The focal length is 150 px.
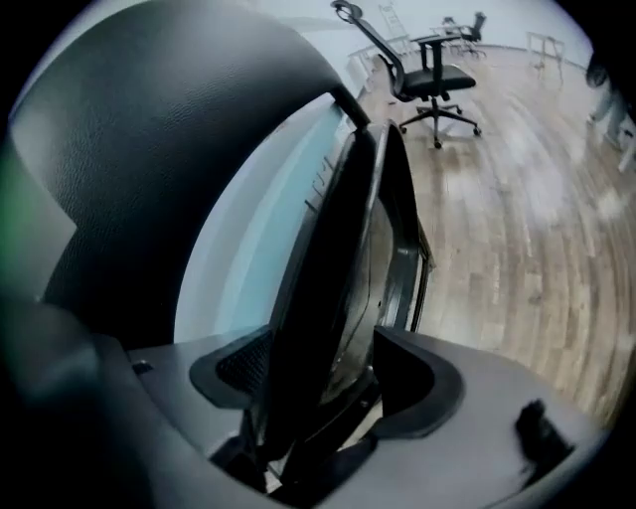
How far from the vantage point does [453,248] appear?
0.605m

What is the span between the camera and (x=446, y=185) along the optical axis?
0.714 meters

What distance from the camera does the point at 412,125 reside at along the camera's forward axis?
101.3 cm

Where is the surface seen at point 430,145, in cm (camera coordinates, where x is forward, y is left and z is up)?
(85.1, -85.1, 82.8)

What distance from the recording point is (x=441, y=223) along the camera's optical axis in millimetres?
676

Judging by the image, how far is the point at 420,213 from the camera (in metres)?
0.764

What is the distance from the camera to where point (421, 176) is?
829mm

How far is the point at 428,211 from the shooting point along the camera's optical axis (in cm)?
73.9

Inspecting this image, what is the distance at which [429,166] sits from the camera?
0.813 metres

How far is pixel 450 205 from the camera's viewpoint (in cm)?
67.1
